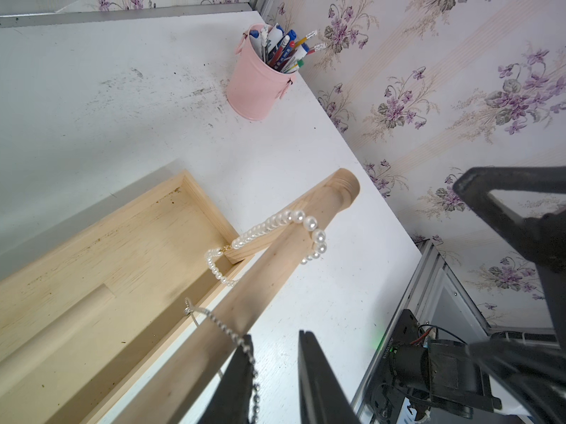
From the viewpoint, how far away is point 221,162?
1.327 ft

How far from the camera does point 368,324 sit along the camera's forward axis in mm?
457

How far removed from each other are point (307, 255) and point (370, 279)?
41.3cm

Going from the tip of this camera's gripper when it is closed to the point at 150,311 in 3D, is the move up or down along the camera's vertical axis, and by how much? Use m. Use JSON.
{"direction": "down", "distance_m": 0.065}

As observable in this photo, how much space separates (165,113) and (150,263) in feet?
0.739

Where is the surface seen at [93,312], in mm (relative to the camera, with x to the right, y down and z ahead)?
(-127, 63, 158)

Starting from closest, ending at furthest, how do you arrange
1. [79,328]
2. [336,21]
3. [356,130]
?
[79,328] < [336,21] < [356,130]

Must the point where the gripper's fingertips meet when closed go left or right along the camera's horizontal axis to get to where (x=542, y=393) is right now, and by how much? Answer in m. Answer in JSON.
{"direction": "right", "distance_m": 0.081}

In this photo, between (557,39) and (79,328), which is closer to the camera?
(79,328)

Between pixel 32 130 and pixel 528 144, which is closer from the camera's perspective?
pixel 32 130

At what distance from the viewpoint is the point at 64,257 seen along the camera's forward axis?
0.842ft

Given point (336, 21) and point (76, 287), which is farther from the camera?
point (336, 21)

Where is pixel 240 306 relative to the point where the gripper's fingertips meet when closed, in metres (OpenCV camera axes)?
(-0.018, -0.010, 0.010)

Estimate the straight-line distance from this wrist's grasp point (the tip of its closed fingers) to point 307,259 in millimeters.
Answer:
51

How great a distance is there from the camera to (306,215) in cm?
13.8

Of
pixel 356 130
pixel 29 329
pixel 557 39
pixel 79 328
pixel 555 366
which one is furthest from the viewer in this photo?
pixel 356 130

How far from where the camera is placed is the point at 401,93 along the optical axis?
528mm

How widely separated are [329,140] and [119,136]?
1.371 feet

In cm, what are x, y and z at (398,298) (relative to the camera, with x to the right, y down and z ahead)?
(24.8, 17.4, 52.0)

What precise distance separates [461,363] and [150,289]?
1.457 ft

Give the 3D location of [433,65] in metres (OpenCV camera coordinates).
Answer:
(0.297, -0.272, 0.472)

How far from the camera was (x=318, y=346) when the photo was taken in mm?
85

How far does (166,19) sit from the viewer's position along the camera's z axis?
17.17 inches

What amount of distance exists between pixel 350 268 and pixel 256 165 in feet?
0.865

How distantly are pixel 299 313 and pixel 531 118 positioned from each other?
1.688 ft

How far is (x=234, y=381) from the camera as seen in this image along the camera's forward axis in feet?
0.229

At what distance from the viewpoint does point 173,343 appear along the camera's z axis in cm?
29.4
